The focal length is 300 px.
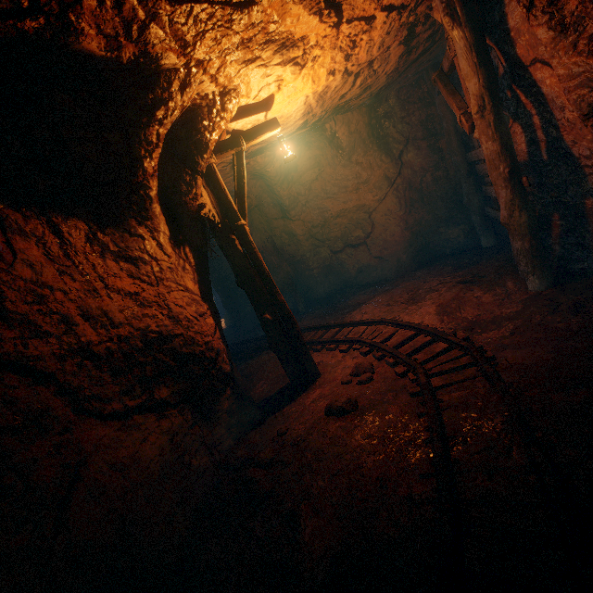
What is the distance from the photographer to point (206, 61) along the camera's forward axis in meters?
3.06

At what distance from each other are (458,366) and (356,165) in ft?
20.6

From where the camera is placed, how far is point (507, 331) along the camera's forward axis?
4.26 m

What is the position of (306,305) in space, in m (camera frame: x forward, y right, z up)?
(10.06, 0.33, -0.30)

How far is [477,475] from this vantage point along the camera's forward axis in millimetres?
2457

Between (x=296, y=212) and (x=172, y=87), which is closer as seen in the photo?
(x=172, y=87)

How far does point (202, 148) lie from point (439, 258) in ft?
23.0

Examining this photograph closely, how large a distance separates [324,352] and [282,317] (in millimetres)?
1705

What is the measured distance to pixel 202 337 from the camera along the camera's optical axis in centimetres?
413

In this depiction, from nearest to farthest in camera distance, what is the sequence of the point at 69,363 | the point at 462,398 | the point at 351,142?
the point at 69,363 < the point at 462,398 < the point at 351,142

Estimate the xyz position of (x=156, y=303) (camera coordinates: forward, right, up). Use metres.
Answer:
(3.65, -1.73, -0.09)

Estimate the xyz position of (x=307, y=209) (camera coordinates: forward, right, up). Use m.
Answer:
(9.17, 0.33, 2.68)

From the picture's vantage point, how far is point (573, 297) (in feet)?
13.9

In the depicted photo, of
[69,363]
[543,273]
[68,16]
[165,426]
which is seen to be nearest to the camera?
[68,16]

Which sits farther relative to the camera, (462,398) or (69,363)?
(462,398)

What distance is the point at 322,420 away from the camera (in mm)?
3969

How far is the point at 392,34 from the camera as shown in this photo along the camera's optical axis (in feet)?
15.0

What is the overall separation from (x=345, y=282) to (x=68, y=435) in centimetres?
846

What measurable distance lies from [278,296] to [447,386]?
277 centimetres

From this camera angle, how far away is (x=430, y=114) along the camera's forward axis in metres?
7.55

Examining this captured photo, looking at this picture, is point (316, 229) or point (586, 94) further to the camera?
point (316, 229)

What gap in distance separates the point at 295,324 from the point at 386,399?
1.92 metres

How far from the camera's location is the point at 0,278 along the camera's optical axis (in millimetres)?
2436
